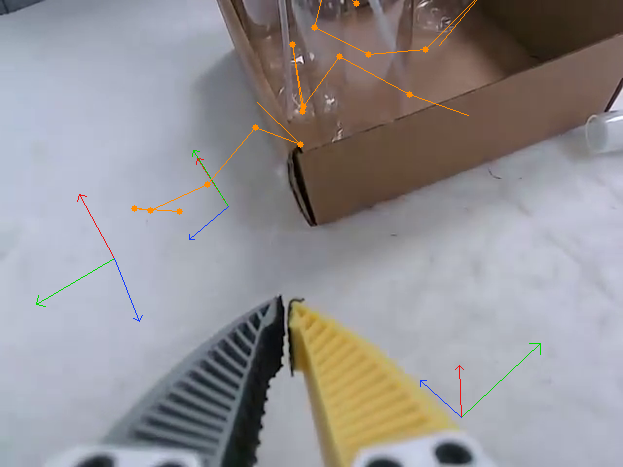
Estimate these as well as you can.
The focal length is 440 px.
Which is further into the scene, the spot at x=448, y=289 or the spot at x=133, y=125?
spot at x=133, y=125
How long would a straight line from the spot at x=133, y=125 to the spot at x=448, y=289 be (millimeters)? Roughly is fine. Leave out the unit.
209
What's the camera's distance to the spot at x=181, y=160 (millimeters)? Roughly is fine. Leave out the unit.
249
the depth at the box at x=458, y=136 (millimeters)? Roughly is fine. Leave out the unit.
191
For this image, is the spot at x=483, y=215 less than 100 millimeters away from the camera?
No.
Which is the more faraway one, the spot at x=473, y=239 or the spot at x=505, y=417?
spot at x=473, y=239
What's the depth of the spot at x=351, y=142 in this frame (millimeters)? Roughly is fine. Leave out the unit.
169
